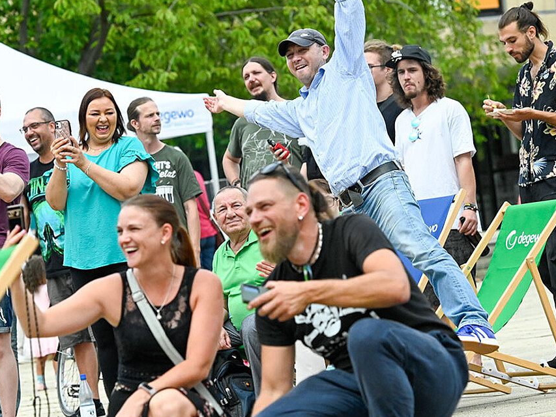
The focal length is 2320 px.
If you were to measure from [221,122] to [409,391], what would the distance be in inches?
1228

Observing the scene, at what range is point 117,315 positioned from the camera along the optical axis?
28.2ft

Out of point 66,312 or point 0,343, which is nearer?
point 66,312

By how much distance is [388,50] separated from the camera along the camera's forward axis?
15132 millimetres

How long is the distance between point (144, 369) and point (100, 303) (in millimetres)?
304

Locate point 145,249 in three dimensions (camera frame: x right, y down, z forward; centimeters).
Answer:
(-48, 15, 850)

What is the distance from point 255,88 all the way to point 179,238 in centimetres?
620

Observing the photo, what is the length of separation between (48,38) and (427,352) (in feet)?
76.3

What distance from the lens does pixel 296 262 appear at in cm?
833

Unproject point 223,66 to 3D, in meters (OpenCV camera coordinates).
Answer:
(-0.73, -1.93, 31.47)

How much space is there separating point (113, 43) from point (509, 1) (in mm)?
17688

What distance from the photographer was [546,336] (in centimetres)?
1934

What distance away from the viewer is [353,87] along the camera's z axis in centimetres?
1203

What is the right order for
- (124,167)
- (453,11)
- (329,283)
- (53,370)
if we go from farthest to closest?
(453,11)
(53,370)
(124,167)
(329,283)

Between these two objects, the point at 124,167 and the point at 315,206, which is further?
the point at 124,167

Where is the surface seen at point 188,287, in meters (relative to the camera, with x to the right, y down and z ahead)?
(-0.33, 0.29, 8.55)

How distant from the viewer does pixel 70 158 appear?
12.2m

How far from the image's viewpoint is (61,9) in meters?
28.2

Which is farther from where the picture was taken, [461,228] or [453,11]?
[453,11]

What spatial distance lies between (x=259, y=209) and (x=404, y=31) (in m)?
25.4

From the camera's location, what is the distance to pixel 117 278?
872 cm

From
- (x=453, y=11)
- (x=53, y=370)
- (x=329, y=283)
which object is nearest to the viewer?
(x=329, y=283)

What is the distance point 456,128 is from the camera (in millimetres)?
14119
